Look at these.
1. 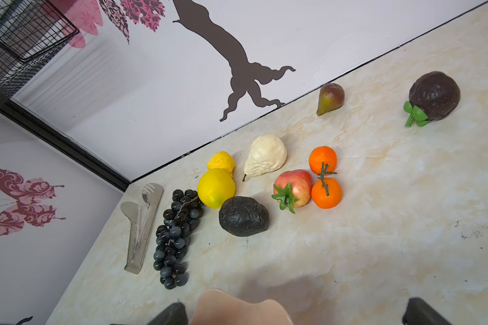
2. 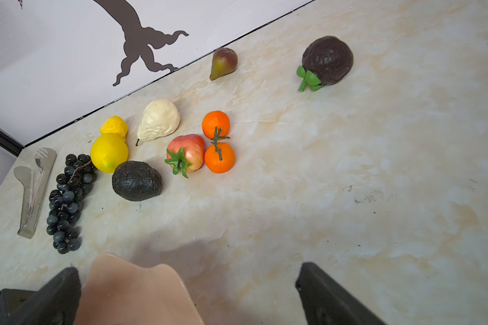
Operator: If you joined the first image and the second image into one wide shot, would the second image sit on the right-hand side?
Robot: yes
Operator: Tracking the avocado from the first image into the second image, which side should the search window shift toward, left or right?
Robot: left
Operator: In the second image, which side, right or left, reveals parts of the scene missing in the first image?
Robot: right
